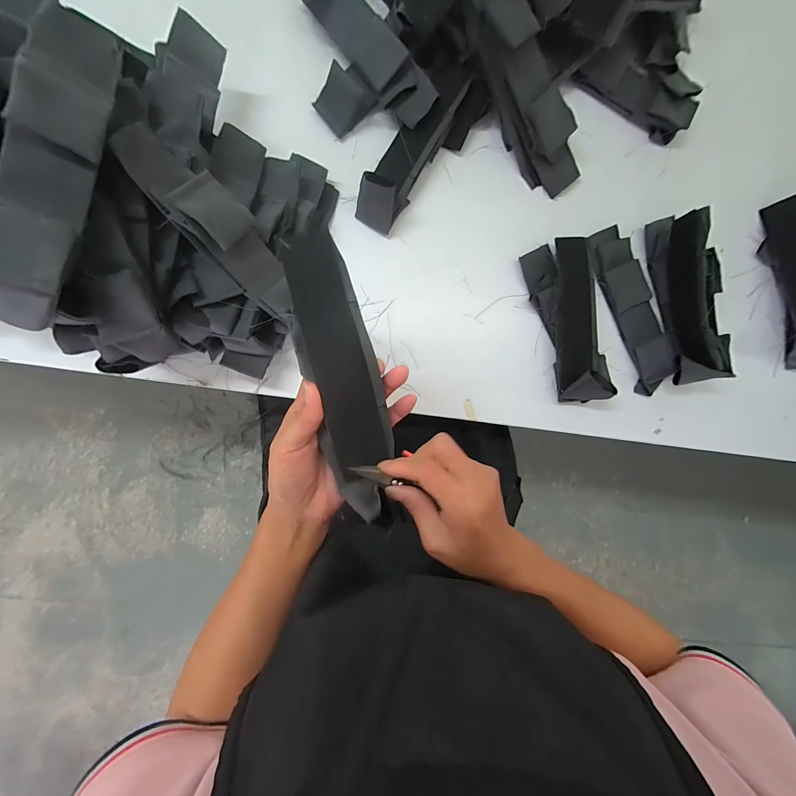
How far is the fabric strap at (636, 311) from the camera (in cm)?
41.4
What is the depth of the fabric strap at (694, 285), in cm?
39.1
